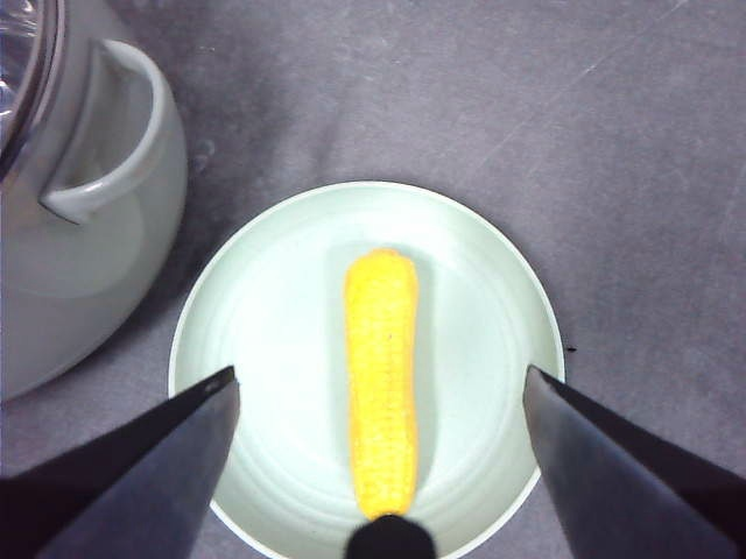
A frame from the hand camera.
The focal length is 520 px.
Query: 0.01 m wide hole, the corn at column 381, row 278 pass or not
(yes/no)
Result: No
